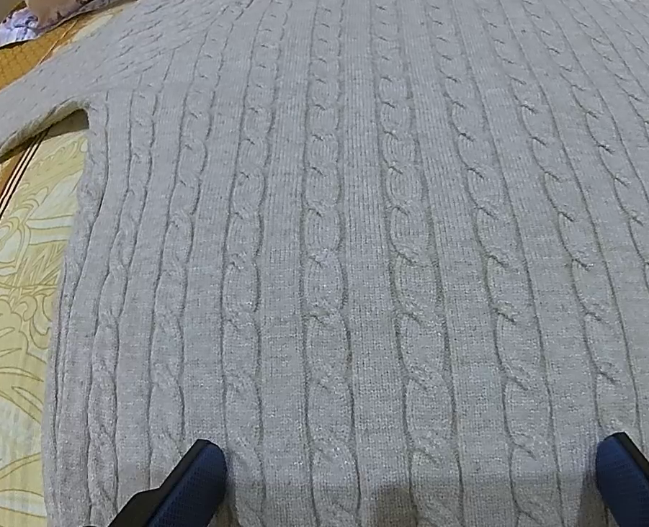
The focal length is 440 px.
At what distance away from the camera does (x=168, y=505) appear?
7.8 cm

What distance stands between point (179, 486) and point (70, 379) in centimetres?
6.6

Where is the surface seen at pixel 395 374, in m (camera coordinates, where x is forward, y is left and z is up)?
(0.110, -0.018, -0.028)

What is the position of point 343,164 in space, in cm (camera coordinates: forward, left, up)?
(14.9, -0.6, 3.4)

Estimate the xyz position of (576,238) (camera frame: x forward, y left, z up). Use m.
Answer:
(0.118, -0.075, 0.009)

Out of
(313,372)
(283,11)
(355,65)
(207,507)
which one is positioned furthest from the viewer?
(283,11)

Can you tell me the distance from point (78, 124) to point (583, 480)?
27.2 centimetres

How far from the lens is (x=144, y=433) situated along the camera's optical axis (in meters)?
0.113

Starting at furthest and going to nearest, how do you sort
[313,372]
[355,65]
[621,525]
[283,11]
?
[283,11] → [355,65] → [313,372] → [621,525]

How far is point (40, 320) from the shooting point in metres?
0.144

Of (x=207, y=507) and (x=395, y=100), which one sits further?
(x=395, y=100)

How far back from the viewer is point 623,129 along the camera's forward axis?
0.457ft

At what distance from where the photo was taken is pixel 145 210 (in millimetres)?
154

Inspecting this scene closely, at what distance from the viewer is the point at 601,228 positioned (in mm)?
119

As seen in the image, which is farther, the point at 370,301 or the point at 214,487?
the point at 370,301

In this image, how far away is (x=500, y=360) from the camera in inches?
4.15

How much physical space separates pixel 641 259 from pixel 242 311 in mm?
122

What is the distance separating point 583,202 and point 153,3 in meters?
0.291

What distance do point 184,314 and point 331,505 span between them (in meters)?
0.070

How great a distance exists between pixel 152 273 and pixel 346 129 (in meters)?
0.083

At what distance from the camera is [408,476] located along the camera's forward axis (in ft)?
0.315

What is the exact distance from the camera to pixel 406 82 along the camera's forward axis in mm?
167

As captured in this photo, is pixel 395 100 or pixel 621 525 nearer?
pixel 621 525
